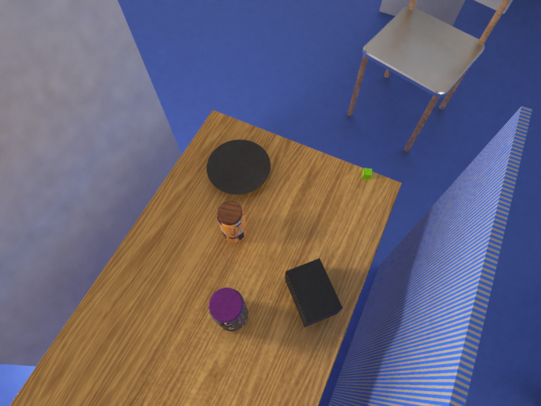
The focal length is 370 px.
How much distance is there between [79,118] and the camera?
105.4cm

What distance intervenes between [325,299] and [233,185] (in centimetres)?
43.7

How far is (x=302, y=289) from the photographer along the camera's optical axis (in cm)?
89.4

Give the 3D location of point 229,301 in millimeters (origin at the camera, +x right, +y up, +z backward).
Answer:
(-91, -219, -826)

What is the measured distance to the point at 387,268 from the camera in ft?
4.874

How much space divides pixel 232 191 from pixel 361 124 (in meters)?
1.278

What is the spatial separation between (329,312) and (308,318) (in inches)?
2.03

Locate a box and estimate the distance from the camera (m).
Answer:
(312, 292), 0.891 m

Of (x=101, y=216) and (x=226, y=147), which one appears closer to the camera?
(x=226, y=147)

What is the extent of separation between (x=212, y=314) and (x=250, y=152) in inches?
20.91

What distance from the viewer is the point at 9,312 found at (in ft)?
3.607

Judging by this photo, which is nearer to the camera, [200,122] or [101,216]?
[101,216]

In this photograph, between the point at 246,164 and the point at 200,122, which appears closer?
the point at 246,164

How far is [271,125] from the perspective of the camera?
2.122 m

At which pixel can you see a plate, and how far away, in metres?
[238, 166], 1.141 metres

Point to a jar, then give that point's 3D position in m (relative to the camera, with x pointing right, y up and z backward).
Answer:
(228, 309), at (-0.092, -0.235, -0.818)

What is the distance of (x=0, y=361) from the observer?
3.764 feet

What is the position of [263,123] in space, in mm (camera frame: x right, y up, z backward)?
(-41, 456, -2129)

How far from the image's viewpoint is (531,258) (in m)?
1.765

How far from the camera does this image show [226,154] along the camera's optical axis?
3.791ft
